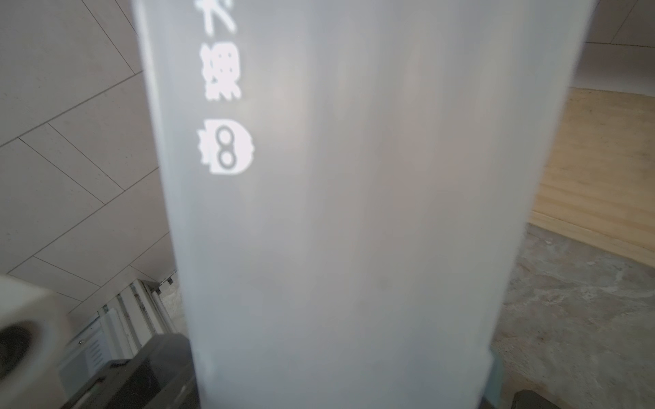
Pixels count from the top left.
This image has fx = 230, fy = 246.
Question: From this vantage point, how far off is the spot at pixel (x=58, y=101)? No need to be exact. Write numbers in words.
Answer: thirteen inches

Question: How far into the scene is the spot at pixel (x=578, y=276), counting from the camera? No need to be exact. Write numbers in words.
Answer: fourteen inches

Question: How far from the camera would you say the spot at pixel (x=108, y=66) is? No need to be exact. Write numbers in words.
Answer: fourteen inches

